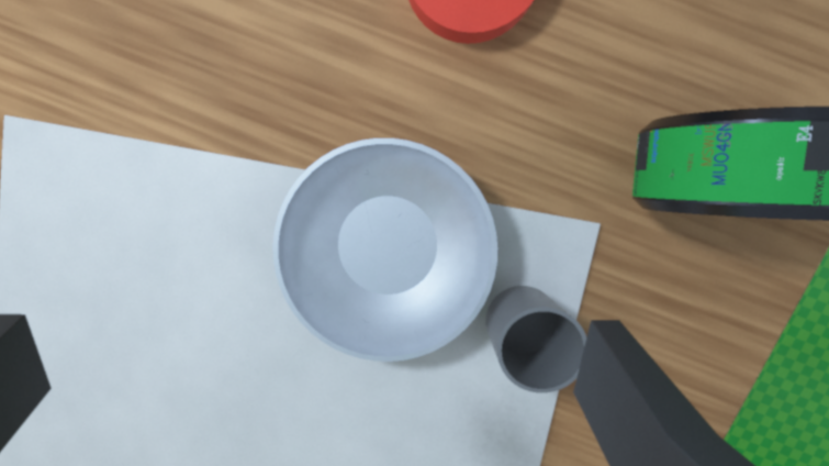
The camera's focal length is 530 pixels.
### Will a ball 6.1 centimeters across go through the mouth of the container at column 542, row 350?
no

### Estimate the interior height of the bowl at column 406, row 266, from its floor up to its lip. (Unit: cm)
2.6 centimeters

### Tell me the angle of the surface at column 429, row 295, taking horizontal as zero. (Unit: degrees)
31 deg

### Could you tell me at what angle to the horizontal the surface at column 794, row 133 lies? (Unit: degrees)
17 deg

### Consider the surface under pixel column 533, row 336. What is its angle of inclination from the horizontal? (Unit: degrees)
0 deg

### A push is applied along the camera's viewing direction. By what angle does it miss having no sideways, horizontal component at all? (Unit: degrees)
6 deg

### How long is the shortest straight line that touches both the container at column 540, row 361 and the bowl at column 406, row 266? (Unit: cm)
0.8 centimeters

